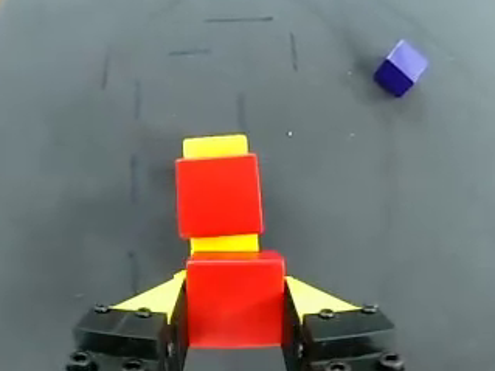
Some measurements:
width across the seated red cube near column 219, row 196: 0.030 m
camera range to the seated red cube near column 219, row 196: 0.118 m
